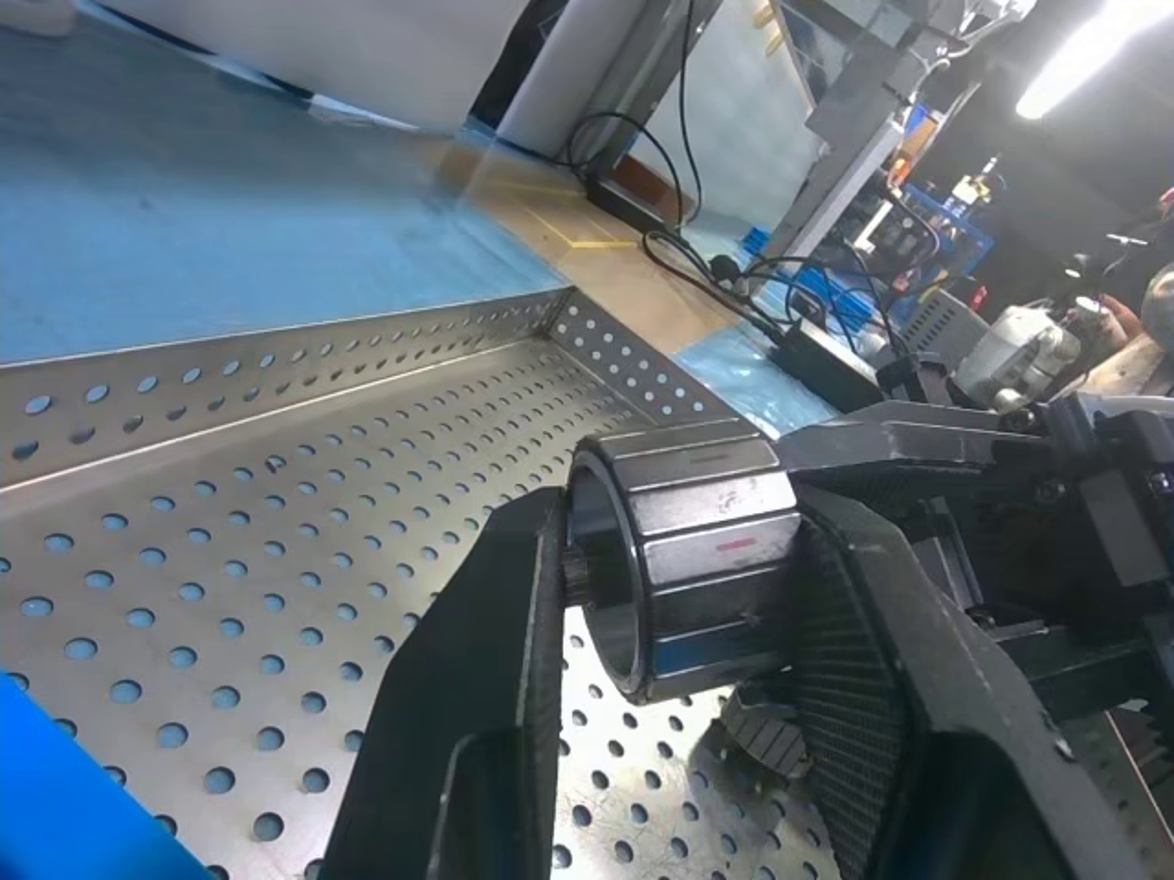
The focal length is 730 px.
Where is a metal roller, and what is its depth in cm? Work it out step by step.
Pixel: (683, 527)
Edge pixels: (666, 428), (701, 687)
Apparent size = sqrt((701 - 666)^2 + (687 - 428)^2) = 261 px
Physical size: about 3.2 cm
Depth = focal length * physical size / apparent size = 730 * 3.2 / 261 = 9.0 cm
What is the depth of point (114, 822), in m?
0.092
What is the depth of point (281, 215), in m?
0.383
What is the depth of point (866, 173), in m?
0.890
